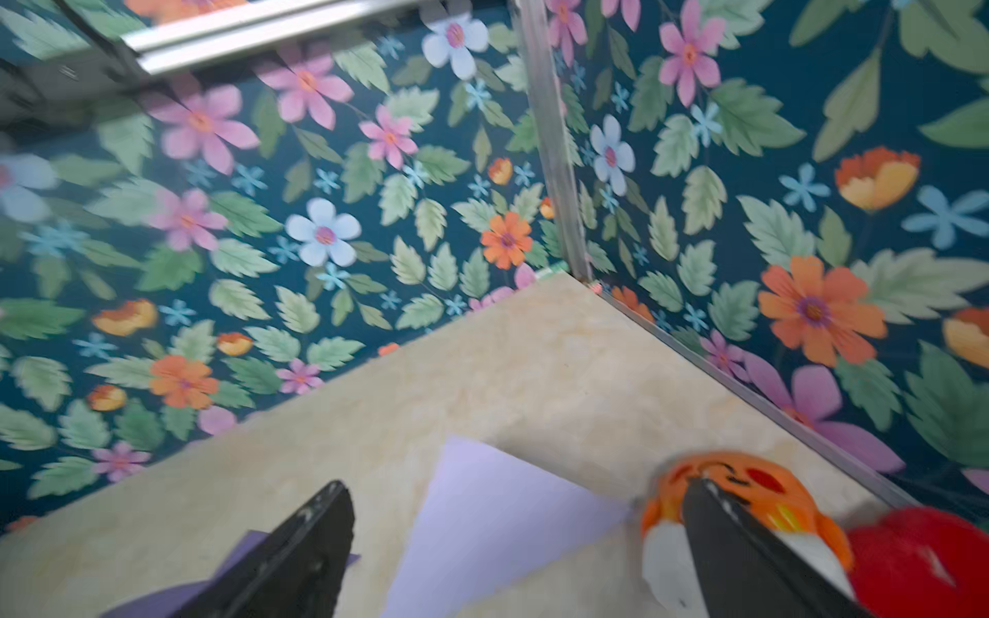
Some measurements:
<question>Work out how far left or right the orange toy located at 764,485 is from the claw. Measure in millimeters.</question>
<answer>133 millimeters to the right to line up with the orange toy located at 764,485.</answer>
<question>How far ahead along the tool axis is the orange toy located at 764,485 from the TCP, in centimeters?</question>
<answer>About 6.2 centimeters along the axis.</answer>
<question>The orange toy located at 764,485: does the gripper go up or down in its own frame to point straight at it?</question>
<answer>For pointing at the orange toy located at 764,485, the required vertical shift in the gripper's frame is down.</answer>
